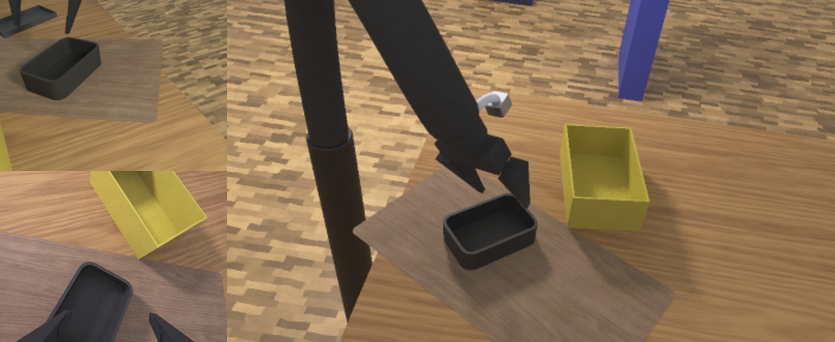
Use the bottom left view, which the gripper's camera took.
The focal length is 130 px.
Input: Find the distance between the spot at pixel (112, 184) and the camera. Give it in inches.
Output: 9.2in
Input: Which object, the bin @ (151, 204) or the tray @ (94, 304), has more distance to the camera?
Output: the bin
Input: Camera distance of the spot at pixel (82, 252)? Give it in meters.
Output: 0.257m
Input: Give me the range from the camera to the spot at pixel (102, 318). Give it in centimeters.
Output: 23.0cm
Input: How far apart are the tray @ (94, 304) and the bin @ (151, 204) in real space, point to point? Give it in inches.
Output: 10.7in
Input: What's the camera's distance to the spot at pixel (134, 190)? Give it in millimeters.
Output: 327mm
